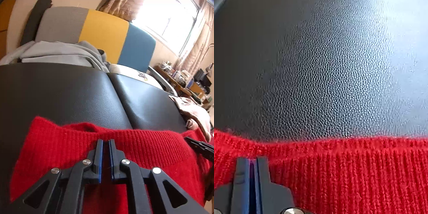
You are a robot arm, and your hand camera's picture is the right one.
Q1. Could you estimate how far the point at (370,107) is from the camera, in cm? Number only.
A1. 18.9

Q2. Which is closer: the point at (284,63), the point at (327,200)?
A2. point at (327,200)

Q3. which one closer to camera, the red sweater at pixel (393,188) or the point at (288,21)?
A3. red sweater at pixel (393,188)

Q4. Distance from camera: which is greater, the point at (263,55) or the point at (266,115)?
A4. point at (263,55)

Q5. how far away is the red sweater at pixel (393,188) from the point at (284,63)
Give it in cm. Number only.
A5. 15.1

